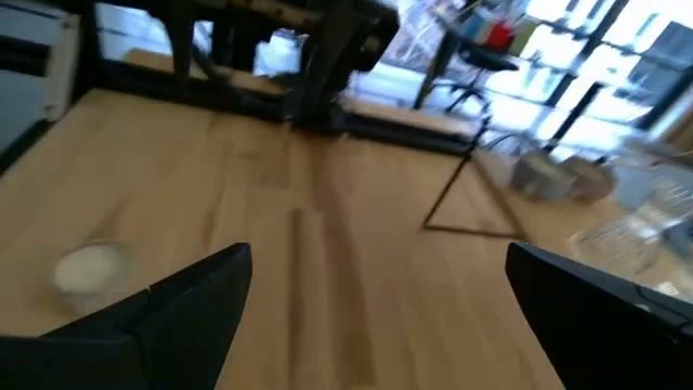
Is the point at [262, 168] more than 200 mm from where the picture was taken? yep
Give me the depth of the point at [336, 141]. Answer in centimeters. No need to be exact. 65 cm
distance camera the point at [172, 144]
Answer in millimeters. 508 mm
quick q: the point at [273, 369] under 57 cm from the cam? yep
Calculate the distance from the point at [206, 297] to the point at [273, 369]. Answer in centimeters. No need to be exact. 27 cm
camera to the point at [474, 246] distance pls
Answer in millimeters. 533 mm
